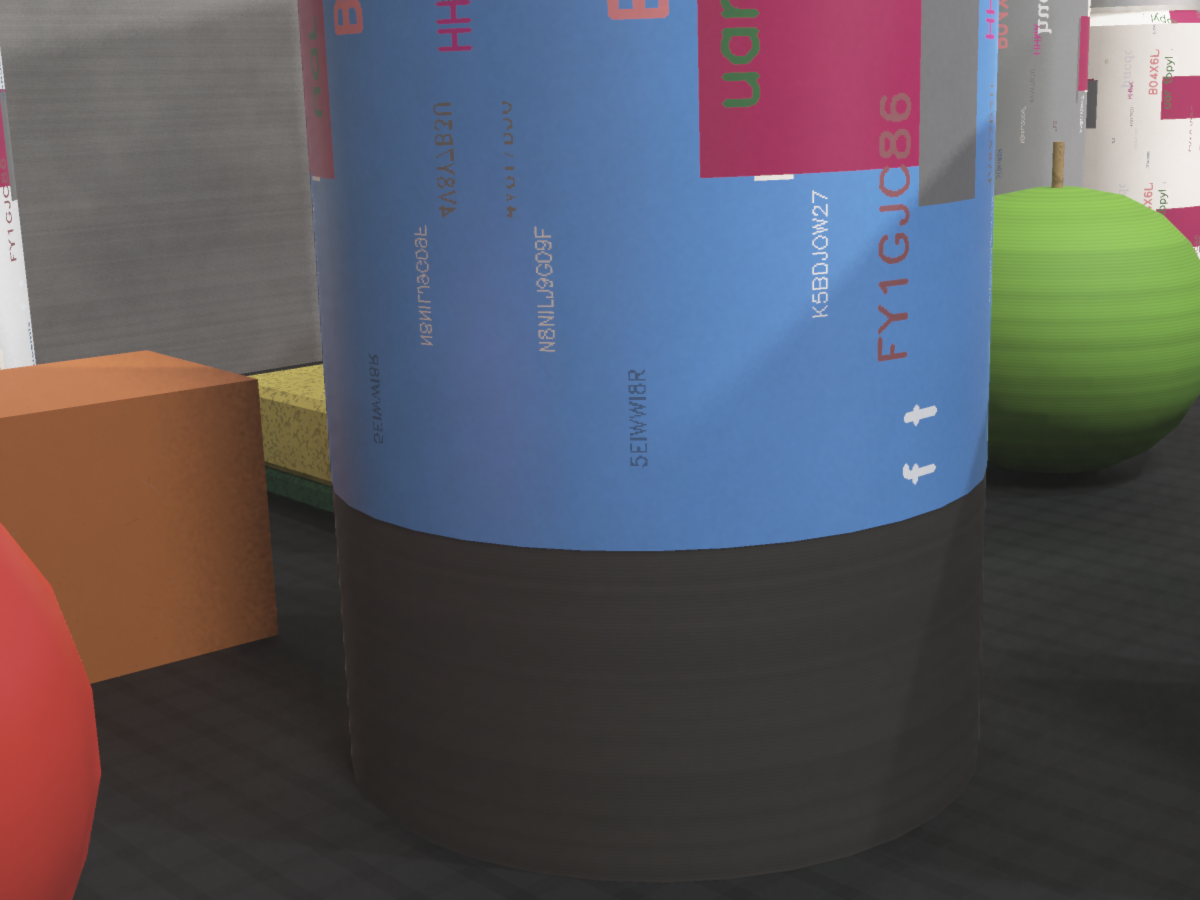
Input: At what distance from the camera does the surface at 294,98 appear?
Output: 651 mm
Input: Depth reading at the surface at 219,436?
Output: 257 mm
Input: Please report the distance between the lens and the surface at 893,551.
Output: 182 mm
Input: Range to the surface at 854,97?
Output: 167 mm
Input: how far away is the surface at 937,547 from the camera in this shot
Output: 188 mm
